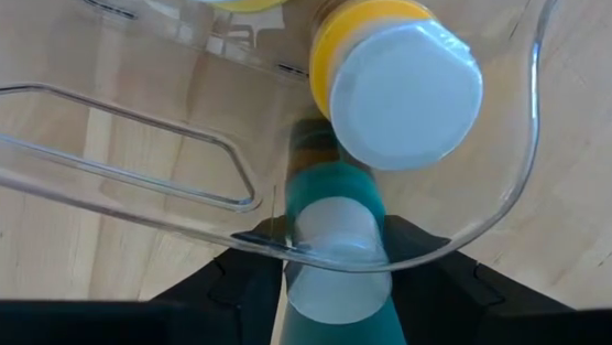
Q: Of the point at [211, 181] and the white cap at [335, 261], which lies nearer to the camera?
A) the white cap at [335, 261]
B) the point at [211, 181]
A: A) the white cap at [335, 261]
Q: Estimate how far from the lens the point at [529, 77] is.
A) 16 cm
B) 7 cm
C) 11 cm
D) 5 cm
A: A) 16 cm
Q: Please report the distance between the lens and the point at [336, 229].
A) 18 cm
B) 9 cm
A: B) 9 cm
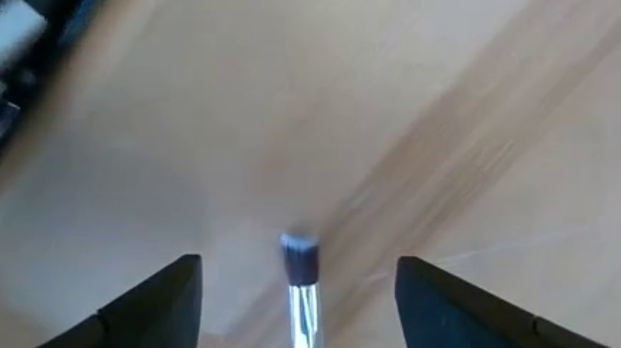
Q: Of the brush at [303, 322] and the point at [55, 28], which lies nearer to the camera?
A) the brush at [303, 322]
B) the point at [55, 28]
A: B) the point at [55, 28]
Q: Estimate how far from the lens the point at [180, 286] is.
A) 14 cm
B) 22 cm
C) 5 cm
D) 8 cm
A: D) 8 cm
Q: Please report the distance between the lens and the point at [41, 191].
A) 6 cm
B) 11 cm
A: B) 11 cm
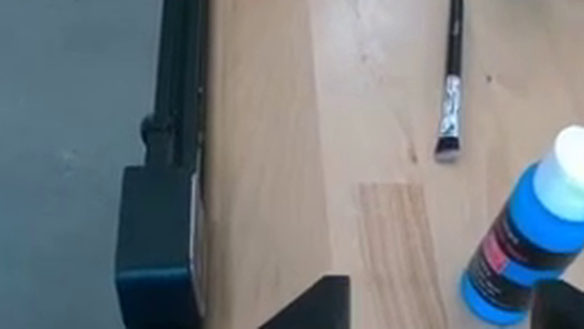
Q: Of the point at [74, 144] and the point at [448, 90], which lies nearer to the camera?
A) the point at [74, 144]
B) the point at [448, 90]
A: B) the point at [448, 90]
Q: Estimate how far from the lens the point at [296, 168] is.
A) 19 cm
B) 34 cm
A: B) 34 cm
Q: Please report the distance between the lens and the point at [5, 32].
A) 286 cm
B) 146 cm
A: B) 146 cm
